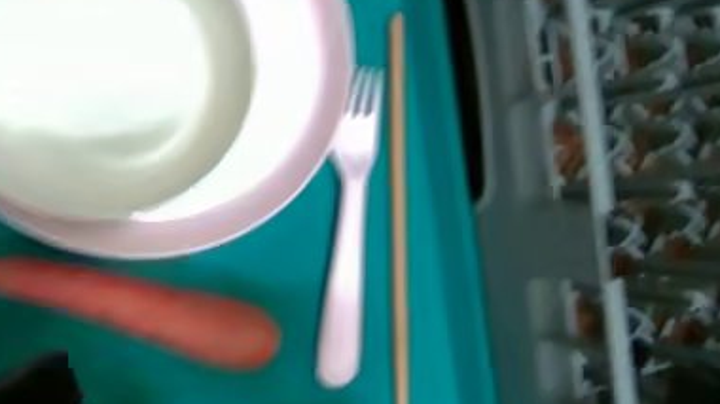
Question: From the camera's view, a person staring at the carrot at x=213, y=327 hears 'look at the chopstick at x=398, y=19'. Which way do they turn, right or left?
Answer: right

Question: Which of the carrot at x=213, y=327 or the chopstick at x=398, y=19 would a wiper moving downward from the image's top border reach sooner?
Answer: the chopstick

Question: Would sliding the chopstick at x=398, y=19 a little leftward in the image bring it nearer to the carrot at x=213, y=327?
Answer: yes

